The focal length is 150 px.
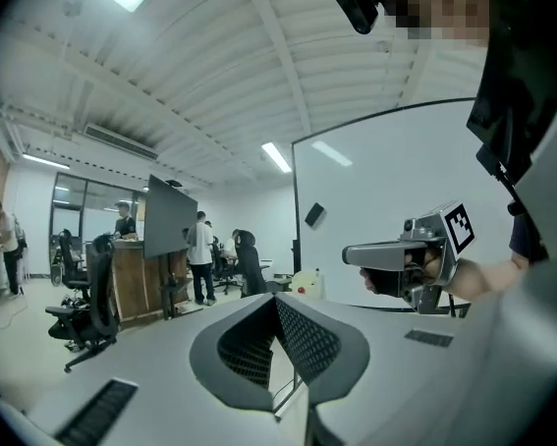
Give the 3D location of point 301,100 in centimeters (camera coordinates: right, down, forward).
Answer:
(28.8, -151.2, 150.2)

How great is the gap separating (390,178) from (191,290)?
11.793 feet

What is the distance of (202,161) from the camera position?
10.600ft

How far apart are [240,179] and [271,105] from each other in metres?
2.94

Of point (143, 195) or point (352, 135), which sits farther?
point (143, 195)

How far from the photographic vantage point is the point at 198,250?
2202 millimetres

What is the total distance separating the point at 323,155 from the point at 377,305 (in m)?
0.77

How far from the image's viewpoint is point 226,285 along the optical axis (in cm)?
298.6

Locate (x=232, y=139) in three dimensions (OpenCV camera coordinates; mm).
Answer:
(-878, -1602, 2515)

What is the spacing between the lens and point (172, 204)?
142.5 cm

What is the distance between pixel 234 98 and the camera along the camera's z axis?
5.206 ft

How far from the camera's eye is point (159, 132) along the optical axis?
191.2 centimetres

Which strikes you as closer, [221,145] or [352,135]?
[352,135]

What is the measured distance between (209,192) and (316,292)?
5034mm

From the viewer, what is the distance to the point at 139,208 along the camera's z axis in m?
3.85

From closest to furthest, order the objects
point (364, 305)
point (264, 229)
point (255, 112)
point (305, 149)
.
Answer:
point (364, 305), point (305, 149), point (255, 112), point (264, 229)

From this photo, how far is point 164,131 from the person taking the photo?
1.93 m

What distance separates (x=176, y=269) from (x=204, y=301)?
2.857 ft

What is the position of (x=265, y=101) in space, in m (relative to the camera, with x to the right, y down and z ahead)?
(-0.171, -1.687, 1.698)

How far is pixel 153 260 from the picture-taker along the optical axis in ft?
4.98

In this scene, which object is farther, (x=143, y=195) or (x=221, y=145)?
(x=143, y=195)

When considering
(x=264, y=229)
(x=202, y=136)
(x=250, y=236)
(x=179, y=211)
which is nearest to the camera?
(x=250, y=236)

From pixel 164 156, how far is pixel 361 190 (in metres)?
3.91
